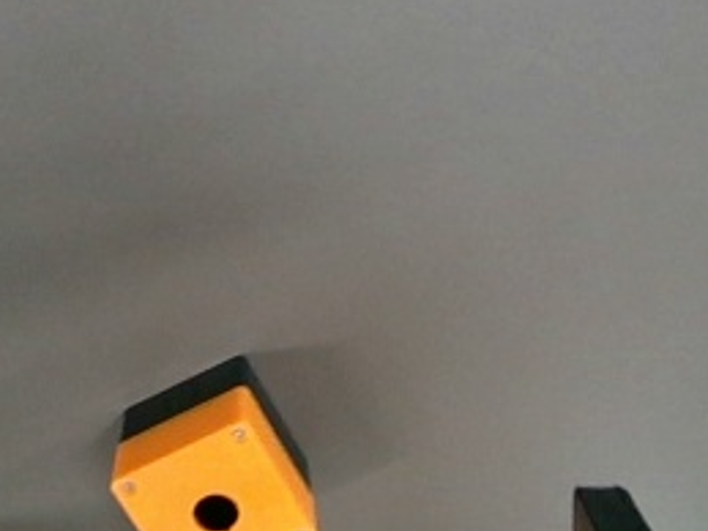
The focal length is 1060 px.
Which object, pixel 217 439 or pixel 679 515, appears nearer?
pixel 217 439

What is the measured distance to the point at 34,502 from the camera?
1.905 feet

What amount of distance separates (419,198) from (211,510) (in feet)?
0.599

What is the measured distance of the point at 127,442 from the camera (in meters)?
0.536

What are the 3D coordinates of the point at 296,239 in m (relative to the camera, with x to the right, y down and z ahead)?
(-0.029, -0.014, 0.533)

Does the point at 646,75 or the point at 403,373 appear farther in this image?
the point at 403,373

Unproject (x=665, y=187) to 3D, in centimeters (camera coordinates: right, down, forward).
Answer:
(15.9, -4.0, 54.3)

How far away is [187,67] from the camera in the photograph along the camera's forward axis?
49.1 cm

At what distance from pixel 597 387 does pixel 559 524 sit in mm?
88

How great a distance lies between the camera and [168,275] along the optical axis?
53.5 centimetres

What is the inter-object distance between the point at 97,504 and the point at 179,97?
0.231m

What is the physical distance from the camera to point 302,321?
1.814 ft

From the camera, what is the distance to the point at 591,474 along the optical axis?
611 mm

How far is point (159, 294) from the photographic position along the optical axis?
53.8cm

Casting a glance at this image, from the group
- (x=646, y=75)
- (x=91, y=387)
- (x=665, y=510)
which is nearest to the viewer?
(x=646, y=75)

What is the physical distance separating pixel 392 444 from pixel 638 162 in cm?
19.9

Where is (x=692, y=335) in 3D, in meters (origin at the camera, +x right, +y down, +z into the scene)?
(0.182, 0.036, 0.581)

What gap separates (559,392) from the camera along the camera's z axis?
587 millimetres

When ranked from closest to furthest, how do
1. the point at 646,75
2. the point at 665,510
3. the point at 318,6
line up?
the point at 318,6 → the point at 646,75 → the point at 665,510

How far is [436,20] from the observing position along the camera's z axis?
1.621ft

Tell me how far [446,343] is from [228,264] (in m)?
0.123

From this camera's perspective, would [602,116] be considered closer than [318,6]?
No

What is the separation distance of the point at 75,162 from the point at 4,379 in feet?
0.406
